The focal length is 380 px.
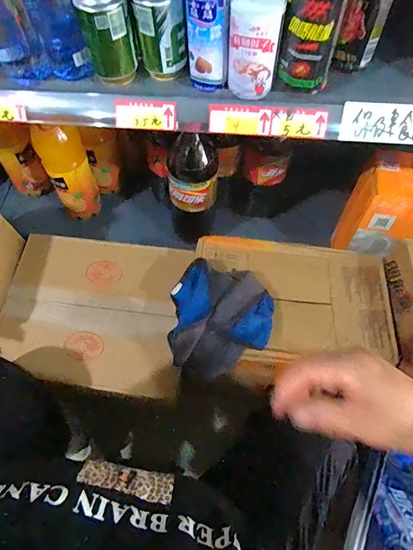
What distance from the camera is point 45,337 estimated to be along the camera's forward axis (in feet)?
2.334

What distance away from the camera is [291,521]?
487 mm

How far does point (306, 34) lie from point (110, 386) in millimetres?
617

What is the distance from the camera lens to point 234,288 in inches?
24.92

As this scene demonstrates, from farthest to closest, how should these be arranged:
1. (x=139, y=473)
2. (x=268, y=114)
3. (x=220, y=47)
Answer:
1. (x=268, y=114)
2. (x=220, y=47)
3. (x=139, y=473)

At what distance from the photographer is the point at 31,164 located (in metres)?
0.891

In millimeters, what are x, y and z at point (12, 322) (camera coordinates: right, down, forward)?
(-378, 92, 733)

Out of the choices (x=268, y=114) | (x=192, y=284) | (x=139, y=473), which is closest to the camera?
(x=139, y=473)

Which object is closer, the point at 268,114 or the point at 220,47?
the point at 220,47

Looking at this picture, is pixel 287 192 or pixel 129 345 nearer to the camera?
pixel 129 345

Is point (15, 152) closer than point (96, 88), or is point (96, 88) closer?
point (96, 88)

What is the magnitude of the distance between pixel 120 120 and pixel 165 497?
0.470 metres

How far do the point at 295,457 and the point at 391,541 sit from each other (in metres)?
0.238

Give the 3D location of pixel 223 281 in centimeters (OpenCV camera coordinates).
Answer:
(2.8, 1.1, 64.2)

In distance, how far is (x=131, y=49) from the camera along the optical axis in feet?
1.658

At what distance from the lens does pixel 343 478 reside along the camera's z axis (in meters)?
0.534

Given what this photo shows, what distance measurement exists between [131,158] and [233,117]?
480 mm

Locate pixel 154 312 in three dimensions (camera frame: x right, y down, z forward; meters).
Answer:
(-0.102, 0.071, 0.733)

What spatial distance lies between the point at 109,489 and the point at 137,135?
79.5 cm

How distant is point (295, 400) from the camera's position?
0.281 m

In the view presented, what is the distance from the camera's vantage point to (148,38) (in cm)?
49.5

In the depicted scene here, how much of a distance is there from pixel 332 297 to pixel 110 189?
23.86 inches

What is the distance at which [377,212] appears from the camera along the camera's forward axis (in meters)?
0.687
